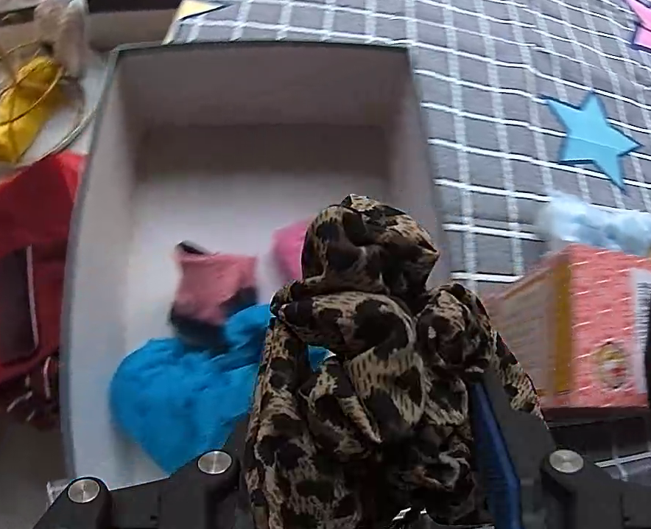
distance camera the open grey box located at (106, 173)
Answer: ~257 millimeters
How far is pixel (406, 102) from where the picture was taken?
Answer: ~284 millimeters
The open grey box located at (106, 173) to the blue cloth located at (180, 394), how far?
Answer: ~141 millimeters
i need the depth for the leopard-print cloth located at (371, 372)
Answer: ~80 millimeters
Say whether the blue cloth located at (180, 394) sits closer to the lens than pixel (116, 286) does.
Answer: yes
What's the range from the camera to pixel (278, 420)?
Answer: ~81 millimeters
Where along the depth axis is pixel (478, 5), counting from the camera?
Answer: ~436 millimeters
